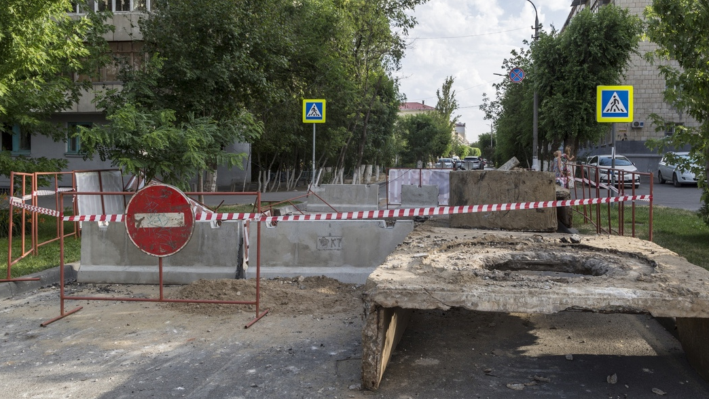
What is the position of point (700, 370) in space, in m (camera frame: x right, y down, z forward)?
(2.64, 1.30, 4.88)

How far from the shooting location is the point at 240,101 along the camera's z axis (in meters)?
15.9

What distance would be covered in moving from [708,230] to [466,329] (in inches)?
332

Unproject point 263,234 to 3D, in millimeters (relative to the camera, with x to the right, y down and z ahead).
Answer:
(-1207, 471, 8665)

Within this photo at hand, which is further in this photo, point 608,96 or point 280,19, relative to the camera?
point 280,19

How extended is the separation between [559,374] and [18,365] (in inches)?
167

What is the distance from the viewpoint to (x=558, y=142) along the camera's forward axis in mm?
31876

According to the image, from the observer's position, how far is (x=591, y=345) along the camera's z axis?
5.65 meters

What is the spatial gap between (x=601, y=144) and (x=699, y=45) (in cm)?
4318

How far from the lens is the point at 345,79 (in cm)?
2500

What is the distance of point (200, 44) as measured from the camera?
47.8 ft

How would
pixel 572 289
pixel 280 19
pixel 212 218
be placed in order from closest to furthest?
pixel 572 289 < pixel 212 218 < pixel 280 19

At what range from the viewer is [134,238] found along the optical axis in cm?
670

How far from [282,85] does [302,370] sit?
1788cm

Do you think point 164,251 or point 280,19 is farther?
point 280,19

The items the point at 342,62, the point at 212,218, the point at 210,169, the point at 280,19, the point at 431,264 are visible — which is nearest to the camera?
the point at 431,264

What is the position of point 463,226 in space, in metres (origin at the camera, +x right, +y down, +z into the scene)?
(1.72, 0.43, 10.18)

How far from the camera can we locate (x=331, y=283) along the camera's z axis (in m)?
8.18

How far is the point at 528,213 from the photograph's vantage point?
10.3 metres

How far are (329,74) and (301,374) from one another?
19.9m

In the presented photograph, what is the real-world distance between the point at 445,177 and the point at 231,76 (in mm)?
8345

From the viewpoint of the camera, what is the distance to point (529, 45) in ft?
112
